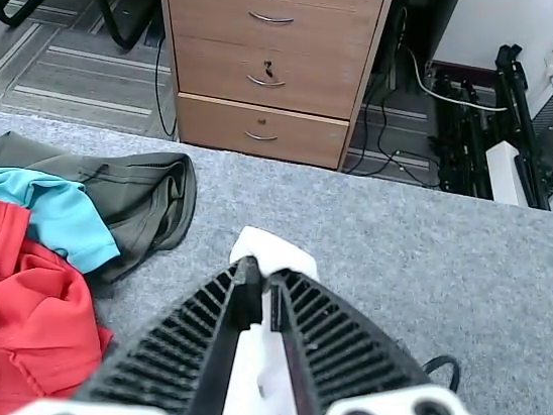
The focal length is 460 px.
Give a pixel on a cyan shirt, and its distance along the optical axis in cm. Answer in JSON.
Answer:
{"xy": [57, 211], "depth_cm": 38.6}

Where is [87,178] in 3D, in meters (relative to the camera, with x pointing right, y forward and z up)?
(-0.176, 0.429, 0.027)

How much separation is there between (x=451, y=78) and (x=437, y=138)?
1.091 feet

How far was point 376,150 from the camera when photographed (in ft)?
4.865

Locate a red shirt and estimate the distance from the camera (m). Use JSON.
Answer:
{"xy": [21, 307], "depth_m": 0.328}

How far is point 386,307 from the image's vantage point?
0.422 meters

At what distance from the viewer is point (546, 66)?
1378 millimetres

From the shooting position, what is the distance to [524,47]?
1.525 meters

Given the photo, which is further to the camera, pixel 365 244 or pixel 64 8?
pixel 64 8

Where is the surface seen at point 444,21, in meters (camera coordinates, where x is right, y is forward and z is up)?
(0.578, 1.553, 0.639)

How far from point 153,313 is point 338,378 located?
342 millimetres

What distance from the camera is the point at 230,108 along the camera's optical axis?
125.4 centimetres

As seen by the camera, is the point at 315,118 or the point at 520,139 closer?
the point at 315,118

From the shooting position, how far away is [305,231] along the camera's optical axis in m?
0.462

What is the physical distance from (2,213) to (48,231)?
0.121 feet

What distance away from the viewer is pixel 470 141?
145.3 centimetres

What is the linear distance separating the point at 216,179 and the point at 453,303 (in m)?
0.263

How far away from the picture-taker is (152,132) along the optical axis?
56.20 inches

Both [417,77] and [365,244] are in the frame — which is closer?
[365,244]

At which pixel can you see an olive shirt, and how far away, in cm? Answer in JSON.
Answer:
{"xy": [132, 191], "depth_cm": 43.9}
